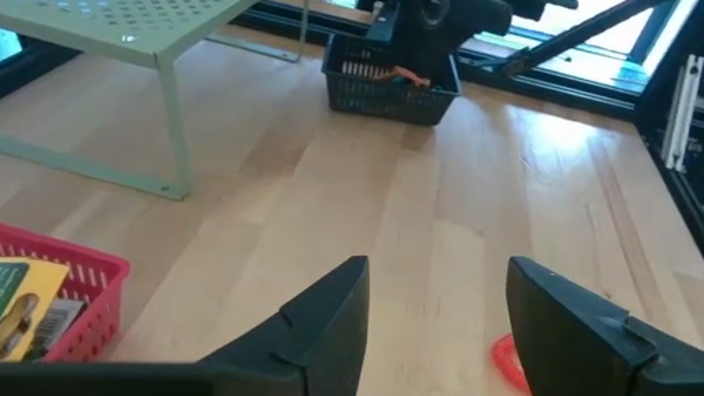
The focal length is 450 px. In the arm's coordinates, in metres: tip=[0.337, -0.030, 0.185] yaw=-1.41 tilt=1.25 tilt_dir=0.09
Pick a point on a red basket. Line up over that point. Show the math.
Red basket: pixel (99, 270)
Going straight down, the gripper lands: below the picture
Offset right in the picture ~ -0.156 m
Offset up in the picture ~ 0.099 m
Picture right, in the arm's axes = (cos(yaw), sin(yaw)) = (cos(-1.41), sin(-1.41)) = (0.160, -0.987)
Picture up, in the arm's axes = (-sin(yaw), cos(yaw)) = (0.987, 0.160)
Move = offset right * picture right + offset up * picture up = -0.156 * (0.160, -0.987) + 0.099 * (0.987, 0.160) = (0.073, 0.170) m
Goal = tip + move = (0.337, -0.030) + (0.073, 0.170) = (0.410, 0.140) m
Length of the move = sqrt(0.073**2 + 0.170**2) = 0.185 m
Lined up to begin with (within 0.02 m)? 0.185 >= 0.02, so no
